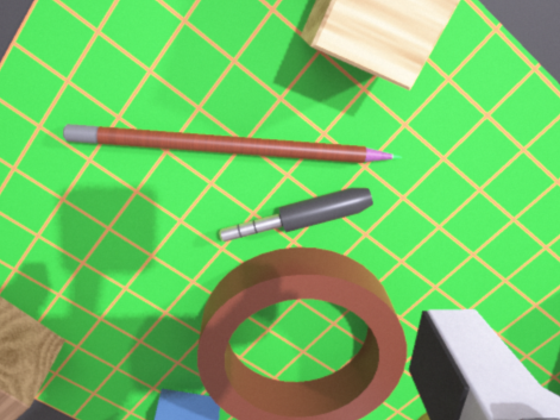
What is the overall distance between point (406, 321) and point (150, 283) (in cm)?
13.6

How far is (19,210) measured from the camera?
210 millimetres

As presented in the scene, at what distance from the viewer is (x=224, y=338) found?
219mm

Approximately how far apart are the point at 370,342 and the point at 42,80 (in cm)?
20.1

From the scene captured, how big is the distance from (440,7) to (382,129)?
0.063 meters

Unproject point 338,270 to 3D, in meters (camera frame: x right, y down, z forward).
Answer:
(0.027, 0.028, 0.214)

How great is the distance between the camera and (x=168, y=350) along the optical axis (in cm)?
25.2

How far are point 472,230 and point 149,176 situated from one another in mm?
156

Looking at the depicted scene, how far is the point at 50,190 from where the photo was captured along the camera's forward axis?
0.679 feet

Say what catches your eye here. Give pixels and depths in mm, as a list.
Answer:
- plug [306, 213]: 206 mm
- cube [383, 6]: 147 mm
- pen [222, 144]: 194 mm

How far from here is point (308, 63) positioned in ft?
0.621

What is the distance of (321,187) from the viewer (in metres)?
0.214

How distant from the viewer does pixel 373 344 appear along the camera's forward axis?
0.240 metres

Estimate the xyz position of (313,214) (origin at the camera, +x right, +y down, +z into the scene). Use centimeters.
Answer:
(1.5, 0.2, 20.6)

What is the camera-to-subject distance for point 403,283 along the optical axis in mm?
240
